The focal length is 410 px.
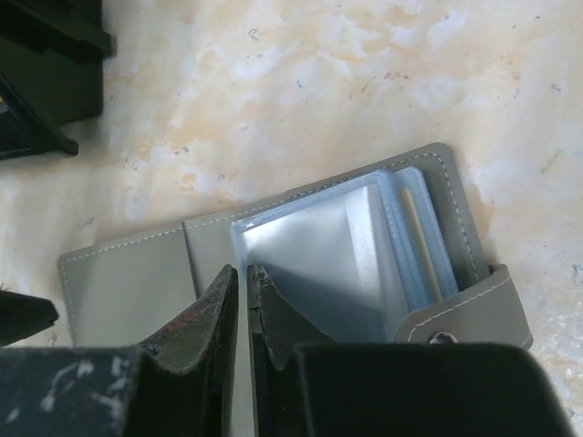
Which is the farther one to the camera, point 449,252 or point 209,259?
point 209,259

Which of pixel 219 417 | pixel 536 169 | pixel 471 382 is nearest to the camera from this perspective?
pixel 471 382

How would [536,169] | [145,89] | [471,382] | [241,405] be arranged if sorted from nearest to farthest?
1. [471,382]
2. [536,169]
3. [241,405]
4. [145,89]

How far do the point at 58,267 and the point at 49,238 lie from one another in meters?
0.017

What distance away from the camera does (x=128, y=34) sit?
18.7 centimetres

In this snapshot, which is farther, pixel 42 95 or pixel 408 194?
pixel 42 95

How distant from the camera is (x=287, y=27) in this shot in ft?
0.522

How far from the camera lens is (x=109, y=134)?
18.9 centimetres

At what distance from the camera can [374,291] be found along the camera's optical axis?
0.137 m

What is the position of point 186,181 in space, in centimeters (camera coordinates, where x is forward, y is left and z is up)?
(17.2, 4.5, 1.6)

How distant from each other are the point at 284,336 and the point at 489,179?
89 mm

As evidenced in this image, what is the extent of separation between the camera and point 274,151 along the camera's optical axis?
159 millimetres

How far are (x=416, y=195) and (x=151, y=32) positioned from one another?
0.458 ft

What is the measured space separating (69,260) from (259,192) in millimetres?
108

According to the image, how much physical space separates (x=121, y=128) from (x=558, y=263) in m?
0.179

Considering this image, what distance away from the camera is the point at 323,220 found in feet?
0.472

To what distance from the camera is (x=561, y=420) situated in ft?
0.106

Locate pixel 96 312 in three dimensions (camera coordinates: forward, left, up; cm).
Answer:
(18.7, 9.4, -4.5)

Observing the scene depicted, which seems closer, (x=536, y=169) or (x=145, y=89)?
(x=536, y=169)

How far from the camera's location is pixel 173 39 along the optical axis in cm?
17.8

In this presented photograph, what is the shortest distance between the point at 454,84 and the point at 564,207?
5.0 centimetres

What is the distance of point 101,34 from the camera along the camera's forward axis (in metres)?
0.180

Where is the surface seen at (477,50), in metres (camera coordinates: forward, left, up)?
(0.136, -0.060, 0.054)
